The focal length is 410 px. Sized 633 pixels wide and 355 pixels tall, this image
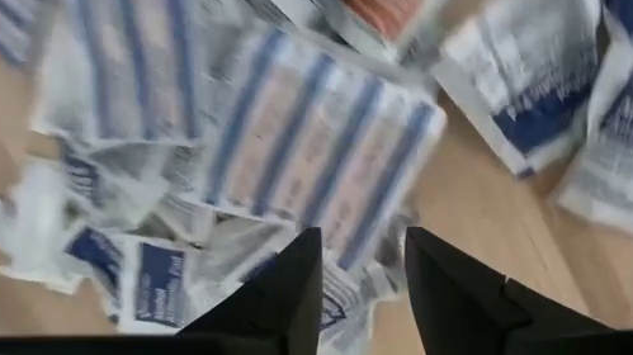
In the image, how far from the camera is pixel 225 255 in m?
0.15

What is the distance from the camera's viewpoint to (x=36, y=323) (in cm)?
20.5

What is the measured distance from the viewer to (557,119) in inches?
4.50

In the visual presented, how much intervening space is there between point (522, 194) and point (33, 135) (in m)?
0.19

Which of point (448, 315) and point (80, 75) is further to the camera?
point (80, 75)

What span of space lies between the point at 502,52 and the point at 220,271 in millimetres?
119

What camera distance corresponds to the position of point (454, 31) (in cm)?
11.5

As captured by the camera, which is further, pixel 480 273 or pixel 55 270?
pixel 55 270

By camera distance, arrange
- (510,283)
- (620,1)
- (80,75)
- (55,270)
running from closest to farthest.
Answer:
(510,283), (620,1), (80,75), (55,270)

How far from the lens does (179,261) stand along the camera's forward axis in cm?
16.6

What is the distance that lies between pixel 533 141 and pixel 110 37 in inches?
5.35

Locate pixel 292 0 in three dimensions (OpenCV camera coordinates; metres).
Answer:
(-0.007, -0.050, 0.116)

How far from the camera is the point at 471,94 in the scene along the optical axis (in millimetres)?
116

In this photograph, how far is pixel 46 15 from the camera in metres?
0.15

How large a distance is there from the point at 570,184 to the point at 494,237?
0.03 meters

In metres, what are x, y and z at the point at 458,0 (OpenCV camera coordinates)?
(0.040, -0.049, 0.113)

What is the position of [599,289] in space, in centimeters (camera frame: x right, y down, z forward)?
(9.1, 3.6, 12.7)

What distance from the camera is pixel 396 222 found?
13.6 cm

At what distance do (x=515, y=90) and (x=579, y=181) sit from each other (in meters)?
0.03

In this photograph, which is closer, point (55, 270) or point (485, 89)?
point (485, 89)

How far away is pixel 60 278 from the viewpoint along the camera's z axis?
18.4 cm

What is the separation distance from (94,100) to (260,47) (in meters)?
0.07

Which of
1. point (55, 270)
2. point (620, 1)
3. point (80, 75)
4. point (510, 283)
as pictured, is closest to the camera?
point (510, 283)
